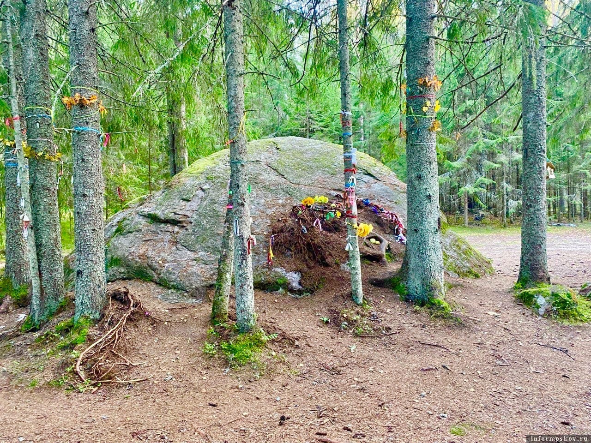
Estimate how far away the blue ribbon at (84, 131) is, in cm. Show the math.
Opposite edges: (72, 127), (100, 134)
True size: about 33.5 cm
Size in pixels = sqrt((100 - 72)^2 + (134 - 127)^2) = 29 px
Focal length: about 340 px
Depth = focal length * true size / size in pixels = 340 * 33.5 / 29 = 392.8 cm
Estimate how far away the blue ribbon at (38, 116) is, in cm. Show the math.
Opposite edges: (26, 116), (51, 116)
True size: about 32.7 cm
Size in pixels = 51 - 26 = 25 px
Depth = focal length * true size / size in pixels = 340 * 32.7 / 25 = 444.7 cm
